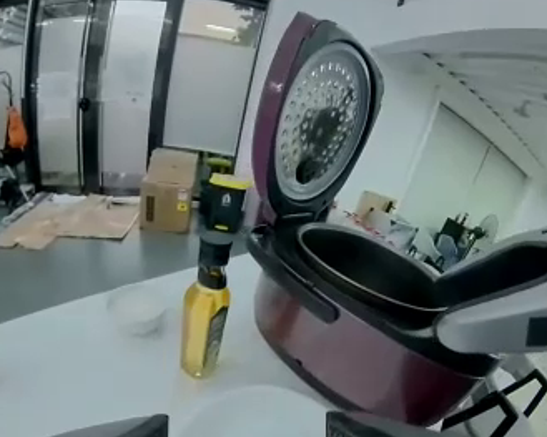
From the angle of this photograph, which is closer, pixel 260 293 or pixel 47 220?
pixel 260 293

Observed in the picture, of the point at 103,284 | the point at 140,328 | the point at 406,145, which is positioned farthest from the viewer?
the point at 406,145

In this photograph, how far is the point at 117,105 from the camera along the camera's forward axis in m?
2.53

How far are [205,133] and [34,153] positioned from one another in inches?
82.96

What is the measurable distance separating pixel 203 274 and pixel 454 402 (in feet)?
1.03

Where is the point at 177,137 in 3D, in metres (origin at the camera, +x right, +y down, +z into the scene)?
(-1.087, -0.987, 2.867)

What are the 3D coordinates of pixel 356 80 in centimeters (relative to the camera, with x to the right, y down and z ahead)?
(12.5, -21.3, 37.7)

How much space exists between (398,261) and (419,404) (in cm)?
25.9

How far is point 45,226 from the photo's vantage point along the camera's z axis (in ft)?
6.11

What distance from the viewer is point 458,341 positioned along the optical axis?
0.12 meters

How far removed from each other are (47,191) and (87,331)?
340.4cm

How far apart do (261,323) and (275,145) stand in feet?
0.78

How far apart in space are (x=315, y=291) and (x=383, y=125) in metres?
3.40

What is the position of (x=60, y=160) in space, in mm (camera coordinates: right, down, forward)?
(-2472, -858, 2492)

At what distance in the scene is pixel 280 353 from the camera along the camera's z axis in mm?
305

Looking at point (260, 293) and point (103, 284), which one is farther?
point (103, 284)

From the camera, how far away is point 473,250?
3882mm

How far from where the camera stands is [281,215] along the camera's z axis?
1.233 feet

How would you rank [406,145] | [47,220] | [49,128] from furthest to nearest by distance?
[406,145], [49,128], [47,220]

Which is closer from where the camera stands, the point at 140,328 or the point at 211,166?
the point at 140,328

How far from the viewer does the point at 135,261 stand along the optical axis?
1.77 meters

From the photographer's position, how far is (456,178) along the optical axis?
379.5 centimetres

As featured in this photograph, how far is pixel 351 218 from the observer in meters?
2.94
